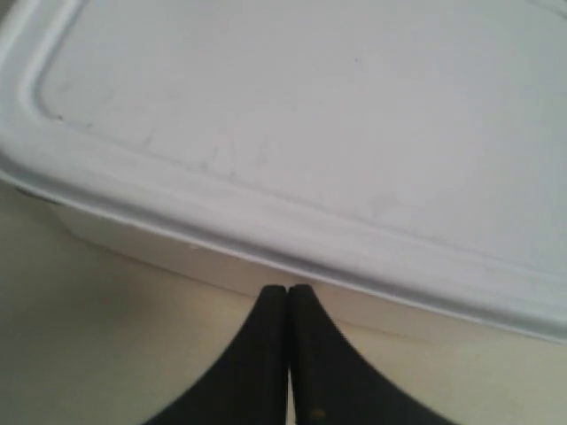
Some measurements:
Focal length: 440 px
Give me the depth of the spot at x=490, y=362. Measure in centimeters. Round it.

17 centimeters.

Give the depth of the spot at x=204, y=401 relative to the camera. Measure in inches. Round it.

3 inches.

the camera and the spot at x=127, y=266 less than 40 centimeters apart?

Yes.

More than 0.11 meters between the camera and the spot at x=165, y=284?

Yes.

